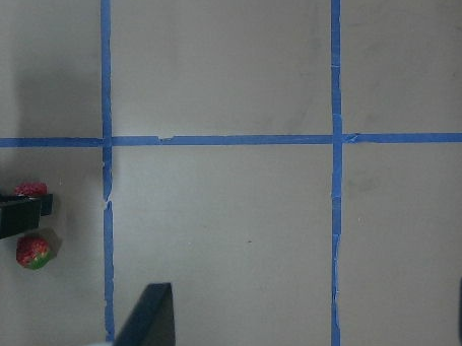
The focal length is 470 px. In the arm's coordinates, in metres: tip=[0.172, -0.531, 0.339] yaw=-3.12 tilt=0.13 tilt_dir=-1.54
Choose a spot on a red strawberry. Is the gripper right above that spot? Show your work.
Red strawberry: pixel (34, 250)
Where the gripper would land: (294, 186)
Offset right in the picture ≈ -0.268 m
Offset up in the picture ≈ -0.056 m
Picture right, in the arm's axes = (cos(yaw), sin(yaw)) = (cos(-3.12), sin(-3.12)) = (-1.000, -0.022)
Picture up, in the arm's axes = (-sin(yaw), cos(yaw)) = (0.022, -1.000)
Move = offset right × picture right + offset up × picture up = -0.268 × (-1.000, -0.022) + (-0.056) × (0.022, -1.000) = (0.267, 0.062) m
Target = tip + move = (0.172, -0.531) + (0.267, 0.062) = (0.439, -0.469) m
Length of the move = √(0.267² + 0.062²) = 0.274 m
Lined up (within 0.02 m)? 0.274 ≥ 0.02, so no
